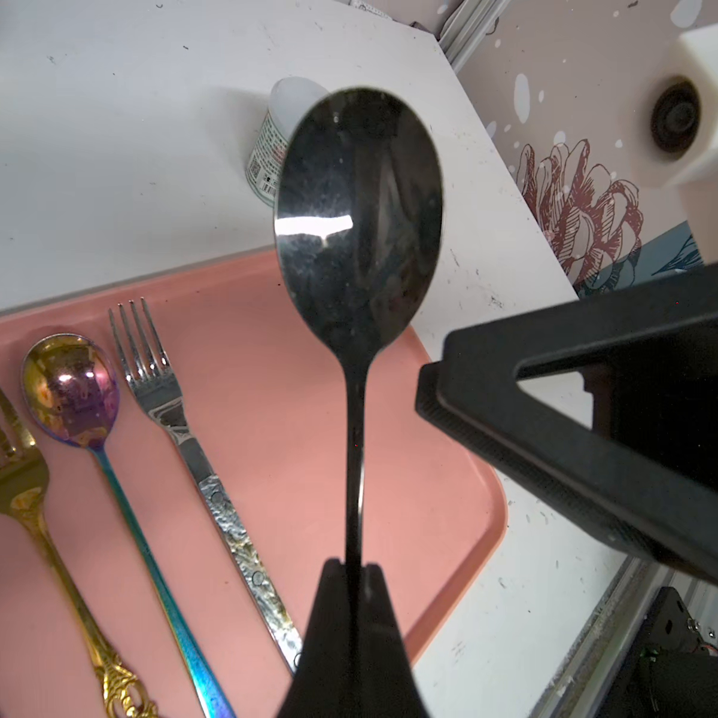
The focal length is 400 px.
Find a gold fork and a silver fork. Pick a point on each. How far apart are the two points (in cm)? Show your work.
Gold fork: pixel (9, 480), depth ≈ 18.9 cm
Silver fork: pixel (149, 375), depth ≈ 23.7 cm
Gap across the image ≈ 6.0 cm
Depth gap = 23.7 - 18.9 = 4.8 cm
Straight-line distance = √(gap across the image² + depth gap²) = √(6.0² + 4.8²) = 7.7 cm
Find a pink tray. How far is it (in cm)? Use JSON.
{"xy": [268, 414], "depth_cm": 26.7}
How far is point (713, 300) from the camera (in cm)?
7.3
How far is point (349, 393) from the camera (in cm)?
9.2
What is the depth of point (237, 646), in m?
0.212
